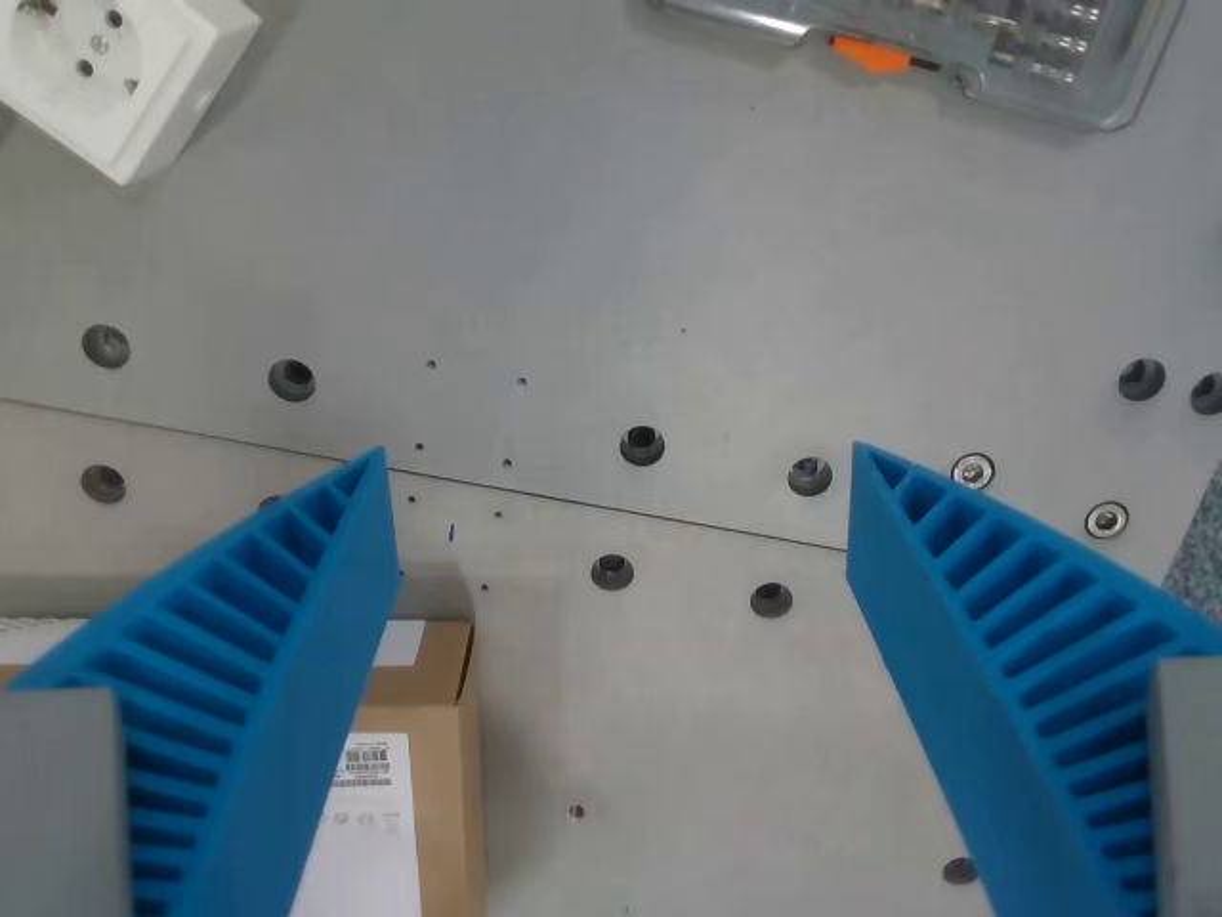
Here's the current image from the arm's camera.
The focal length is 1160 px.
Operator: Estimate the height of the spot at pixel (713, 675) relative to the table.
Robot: 0.0 inches
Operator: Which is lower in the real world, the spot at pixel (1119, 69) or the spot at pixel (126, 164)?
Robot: the spot at pixel (1119, 69)
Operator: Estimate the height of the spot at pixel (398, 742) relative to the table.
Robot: 2.4 inches
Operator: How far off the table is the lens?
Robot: 16.6 inches
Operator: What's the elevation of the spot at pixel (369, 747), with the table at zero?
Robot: 2.4 inches
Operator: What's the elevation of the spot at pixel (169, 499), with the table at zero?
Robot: 0.0 inches
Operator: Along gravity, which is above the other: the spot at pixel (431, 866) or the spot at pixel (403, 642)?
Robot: the spot at pixel (431, 866)
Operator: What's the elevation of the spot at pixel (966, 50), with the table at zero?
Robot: 0.7 inches
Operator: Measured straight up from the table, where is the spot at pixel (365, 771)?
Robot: 2.4 inches
